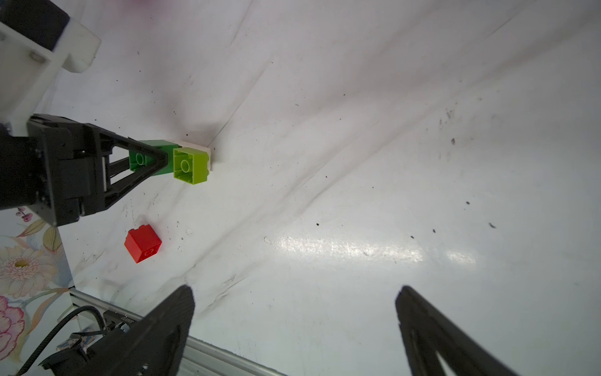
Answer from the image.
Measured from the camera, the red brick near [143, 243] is 330 millimeters away.
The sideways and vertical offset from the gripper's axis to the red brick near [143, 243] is 238 millimeters to the left and 142 millimeters down.
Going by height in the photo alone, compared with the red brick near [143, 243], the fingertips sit lower.
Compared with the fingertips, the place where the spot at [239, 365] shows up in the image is lower.
